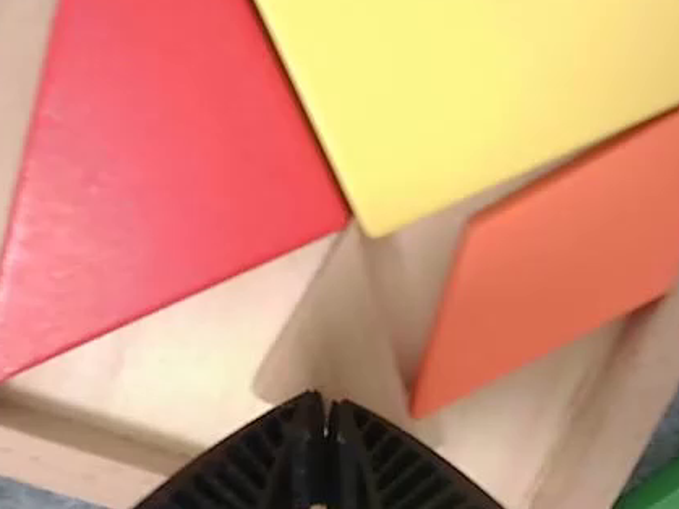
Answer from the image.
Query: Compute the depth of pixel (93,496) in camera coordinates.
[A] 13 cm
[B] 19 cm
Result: A
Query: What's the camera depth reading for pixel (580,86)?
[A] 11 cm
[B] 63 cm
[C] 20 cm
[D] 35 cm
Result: A
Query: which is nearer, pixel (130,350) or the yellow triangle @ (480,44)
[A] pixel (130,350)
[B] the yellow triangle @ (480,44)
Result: B
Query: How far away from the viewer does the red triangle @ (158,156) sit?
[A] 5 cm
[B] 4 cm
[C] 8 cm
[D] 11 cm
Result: D
